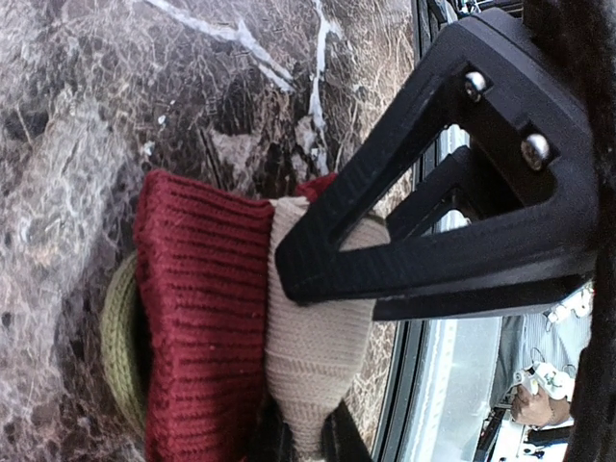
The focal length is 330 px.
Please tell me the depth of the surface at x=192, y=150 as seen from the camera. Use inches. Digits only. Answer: 3.3
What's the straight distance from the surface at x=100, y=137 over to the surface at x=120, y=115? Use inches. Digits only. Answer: 0.3
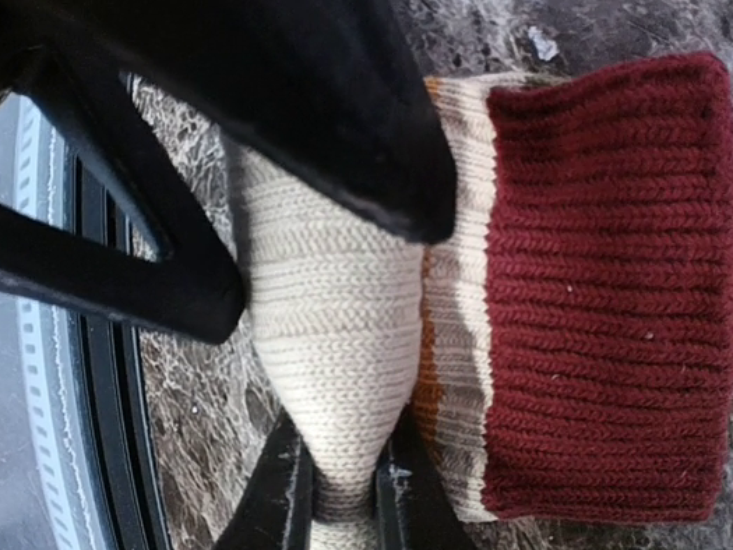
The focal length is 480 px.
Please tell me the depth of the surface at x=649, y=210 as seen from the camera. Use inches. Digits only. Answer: 2.5
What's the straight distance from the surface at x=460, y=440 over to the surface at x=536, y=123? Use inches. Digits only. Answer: 2.3
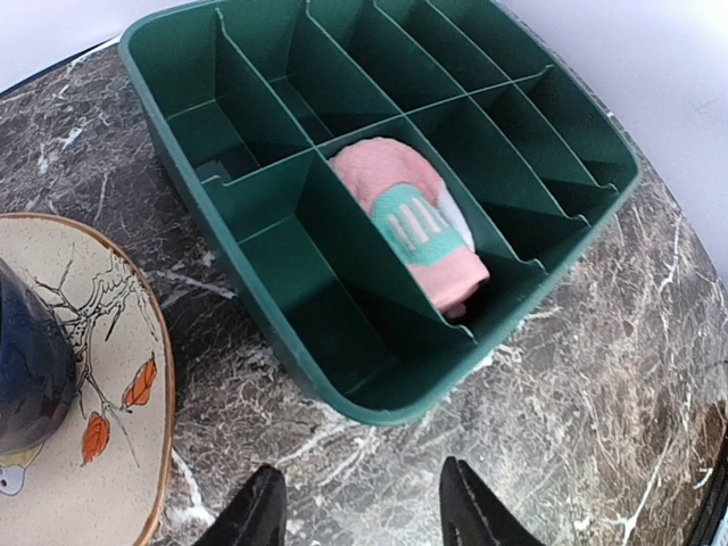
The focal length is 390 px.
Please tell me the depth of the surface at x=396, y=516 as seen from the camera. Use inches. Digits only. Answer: 7.5
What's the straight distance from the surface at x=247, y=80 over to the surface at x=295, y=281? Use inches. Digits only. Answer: 4.7
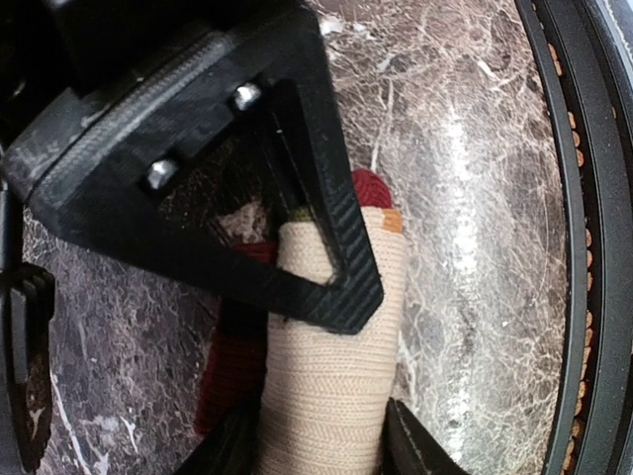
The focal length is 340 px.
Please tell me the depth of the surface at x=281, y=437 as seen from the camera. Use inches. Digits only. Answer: 3.2
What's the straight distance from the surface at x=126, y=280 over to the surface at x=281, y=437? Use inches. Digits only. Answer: 3.6
